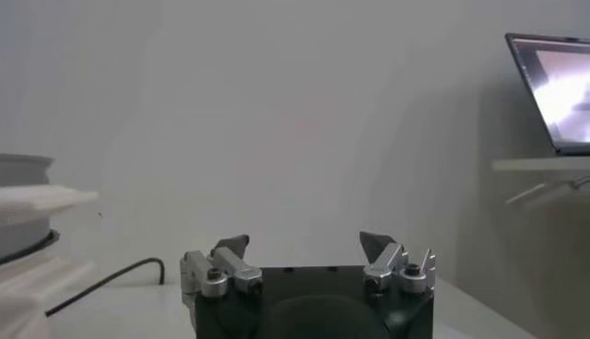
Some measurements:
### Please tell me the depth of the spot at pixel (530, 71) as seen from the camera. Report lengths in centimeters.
roughly 54.6 cm

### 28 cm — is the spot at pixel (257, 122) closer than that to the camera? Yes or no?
no

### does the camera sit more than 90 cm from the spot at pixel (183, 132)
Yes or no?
no

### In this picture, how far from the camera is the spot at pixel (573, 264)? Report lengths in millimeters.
roughly 652 mm

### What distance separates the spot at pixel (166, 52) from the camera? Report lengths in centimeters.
roughly 53.6 cm

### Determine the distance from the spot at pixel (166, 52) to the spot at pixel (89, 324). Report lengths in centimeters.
roughly 44.2 cm

